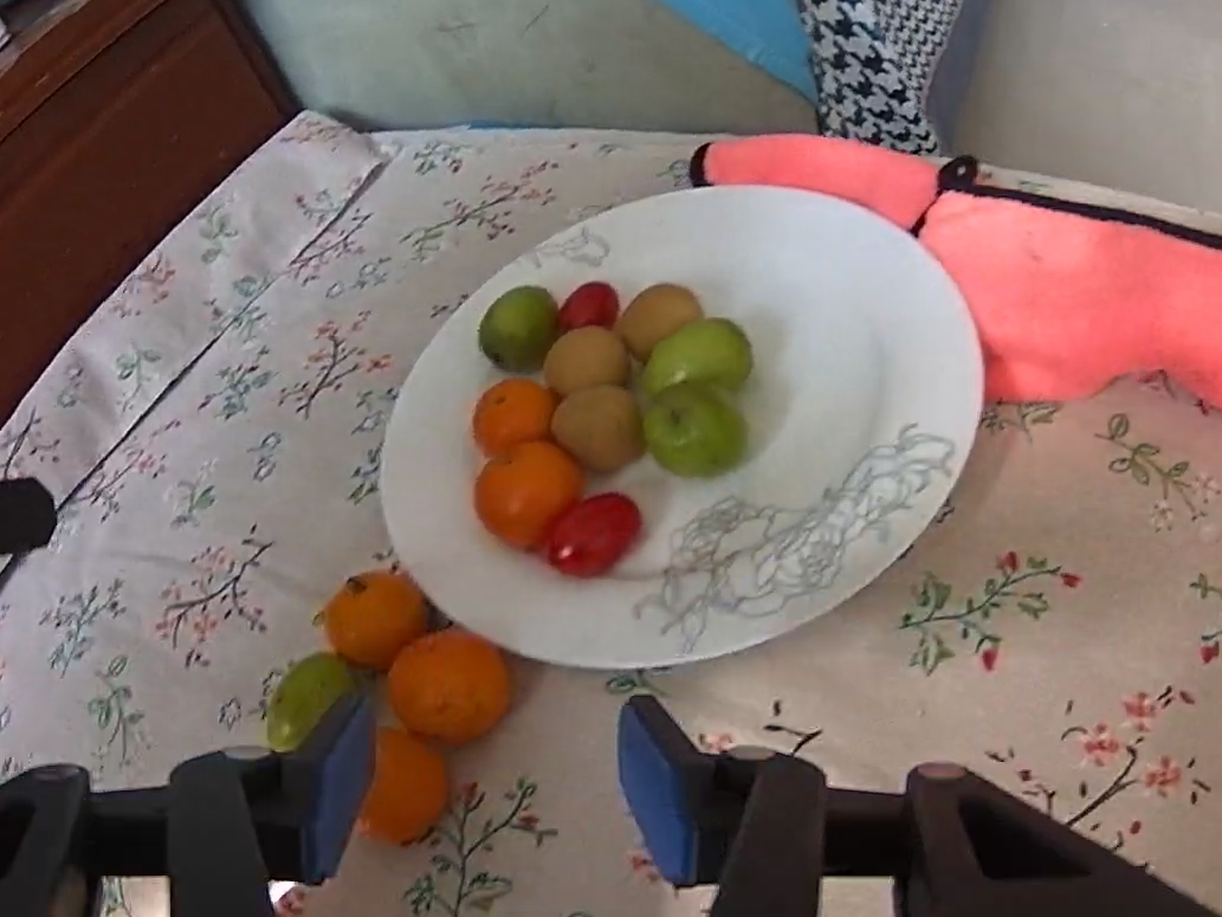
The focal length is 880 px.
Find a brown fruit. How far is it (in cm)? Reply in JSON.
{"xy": [596, 424], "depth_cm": 26.9}
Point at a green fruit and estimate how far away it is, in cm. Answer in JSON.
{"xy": [694, 430], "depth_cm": 25.5}
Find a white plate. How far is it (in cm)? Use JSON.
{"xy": [859, 402], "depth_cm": 25.6}
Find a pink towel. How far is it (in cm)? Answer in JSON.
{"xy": [1077, 296], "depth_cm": 22.3}
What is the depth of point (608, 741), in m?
0.233
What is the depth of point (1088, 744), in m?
0.183
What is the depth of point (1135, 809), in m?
0.167
